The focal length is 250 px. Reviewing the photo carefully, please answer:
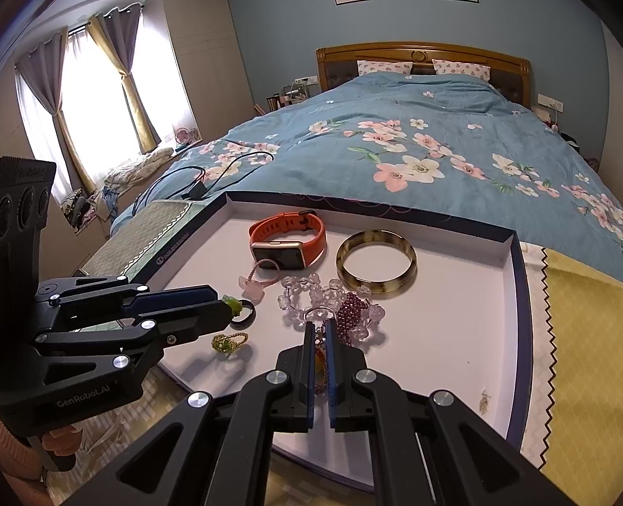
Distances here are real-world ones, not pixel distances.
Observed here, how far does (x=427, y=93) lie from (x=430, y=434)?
1.679 metres

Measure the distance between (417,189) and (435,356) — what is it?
31.8 centimetres

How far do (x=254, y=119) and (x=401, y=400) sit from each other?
4.537 ft

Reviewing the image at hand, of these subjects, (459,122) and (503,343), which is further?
(459,122)

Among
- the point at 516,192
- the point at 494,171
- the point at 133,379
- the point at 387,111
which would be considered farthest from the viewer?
the point at 387,111

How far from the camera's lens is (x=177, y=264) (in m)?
0.232

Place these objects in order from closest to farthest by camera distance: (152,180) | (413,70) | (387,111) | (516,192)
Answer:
(516,192) < (387,111) < (413,70) < (152,180)

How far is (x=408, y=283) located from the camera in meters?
0.171

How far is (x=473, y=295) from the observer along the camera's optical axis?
0.151 meters

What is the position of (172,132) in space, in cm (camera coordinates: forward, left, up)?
(209.7, 144.4, 127.6)

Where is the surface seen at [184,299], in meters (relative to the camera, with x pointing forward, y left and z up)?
(0.137, 0.077, -0.027)

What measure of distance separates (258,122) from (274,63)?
162.3 centimetres

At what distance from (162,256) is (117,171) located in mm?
2178

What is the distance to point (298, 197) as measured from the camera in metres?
0.236

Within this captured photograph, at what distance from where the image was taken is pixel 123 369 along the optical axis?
6.5cm

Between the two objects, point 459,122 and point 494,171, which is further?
point 459,122

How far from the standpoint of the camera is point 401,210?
0.193 metres

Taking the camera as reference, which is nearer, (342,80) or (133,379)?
(133,379)

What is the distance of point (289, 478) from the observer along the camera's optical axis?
0.091m

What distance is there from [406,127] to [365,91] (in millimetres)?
915

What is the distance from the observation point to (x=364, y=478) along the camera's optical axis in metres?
0.085

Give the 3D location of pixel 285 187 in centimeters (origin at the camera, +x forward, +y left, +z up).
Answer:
(45.4, 4.8, 12.3)

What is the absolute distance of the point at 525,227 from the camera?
0.925ft
